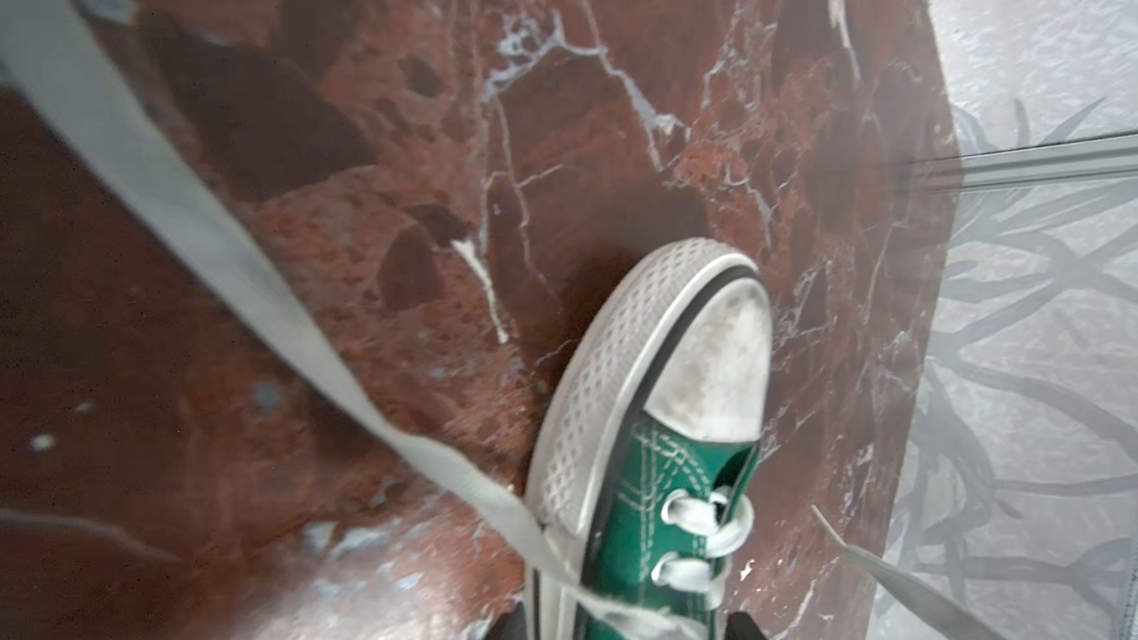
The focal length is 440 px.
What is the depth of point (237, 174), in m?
0.077
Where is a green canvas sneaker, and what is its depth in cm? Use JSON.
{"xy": [646, 448], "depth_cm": 11.3}
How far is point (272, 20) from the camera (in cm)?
7.7
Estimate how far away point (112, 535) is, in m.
0.073
